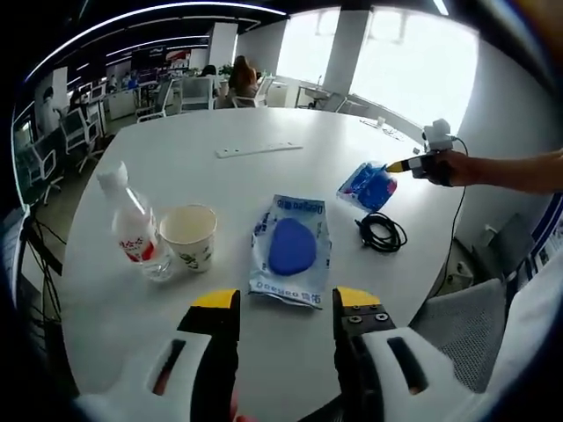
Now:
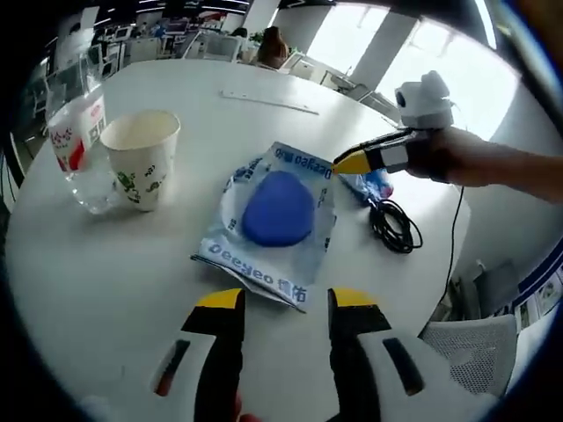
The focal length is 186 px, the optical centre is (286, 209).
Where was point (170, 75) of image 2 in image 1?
[164, 140]
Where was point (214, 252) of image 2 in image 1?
[259, 287]
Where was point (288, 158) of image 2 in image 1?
[287, 206]
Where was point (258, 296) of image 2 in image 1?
[291, 306]
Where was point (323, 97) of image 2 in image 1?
[303, 125]
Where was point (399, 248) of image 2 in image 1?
[388, 248]
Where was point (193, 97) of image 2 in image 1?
[195, 163]
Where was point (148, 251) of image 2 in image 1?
hidden
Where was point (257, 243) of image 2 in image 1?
[283, 274]
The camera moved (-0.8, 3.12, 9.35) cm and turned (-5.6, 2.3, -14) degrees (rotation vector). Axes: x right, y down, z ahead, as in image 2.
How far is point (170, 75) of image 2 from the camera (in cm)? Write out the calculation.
Match in image 1: (164, 140)
Lens distortion: too large to triangulate
Depth ≈ 38.5 cm
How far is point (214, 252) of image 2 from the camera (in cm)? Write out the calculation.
Match in image 1: (259, 287)
Lens distortion: too large to triangulate
Depth ≈ 13.0 cm
